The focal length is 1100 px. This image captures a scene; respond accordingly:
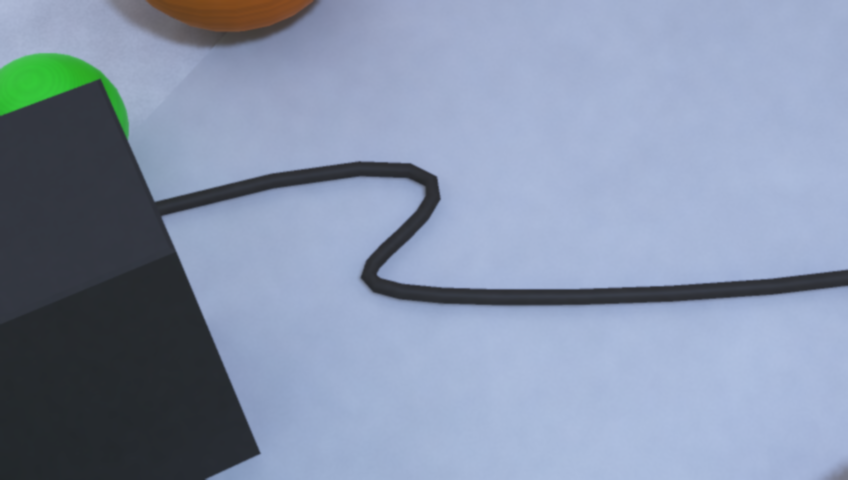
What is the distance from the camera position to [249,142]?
12.52 inches

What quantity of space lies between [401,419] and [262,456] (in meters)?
0.035

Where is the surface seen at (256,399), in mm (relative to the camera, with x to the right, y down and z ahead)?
(-42, 40, 277)

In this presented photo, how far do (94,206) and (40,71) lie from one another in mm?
109

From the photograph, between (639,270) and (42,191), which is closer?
(42,191)

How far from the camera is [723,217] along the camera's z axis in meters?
0.302

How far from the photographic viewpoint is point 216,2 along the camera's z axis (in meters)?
0.303

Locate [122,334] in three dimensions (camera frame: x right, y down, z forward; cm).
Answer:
(-5.4, 1.7, 19.7)

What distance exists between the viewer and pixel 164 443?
240mm

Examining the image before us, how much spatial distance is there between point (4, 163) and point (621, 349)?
158 millimetres

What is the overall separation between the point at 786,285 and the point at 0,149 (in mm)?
194

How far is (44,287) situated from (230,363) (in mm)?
105

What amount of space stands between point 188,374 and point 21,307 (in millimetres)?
48

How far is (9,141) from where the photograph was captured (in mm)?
196

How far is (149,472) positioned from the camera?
24.8 centimetres

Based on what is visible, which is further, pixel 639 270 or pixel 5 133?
pixel 639 270

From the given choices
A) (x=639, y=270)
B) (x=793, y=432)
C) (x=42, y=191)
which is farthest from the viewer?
(x=639, y=270)

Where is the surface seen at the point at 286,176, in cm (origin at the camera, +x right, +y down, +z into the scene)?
(-3.8, -1.8, 30.7)

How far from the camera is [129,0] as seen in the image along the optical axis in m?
0.349

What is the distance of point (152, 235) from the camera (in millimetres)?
185

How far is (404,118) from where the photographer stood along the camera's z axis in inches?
12.66

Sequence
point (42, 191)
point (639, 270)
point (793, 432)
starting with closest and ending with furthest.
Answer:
point (42, 191) < point (793, 432) < point (639, 270)
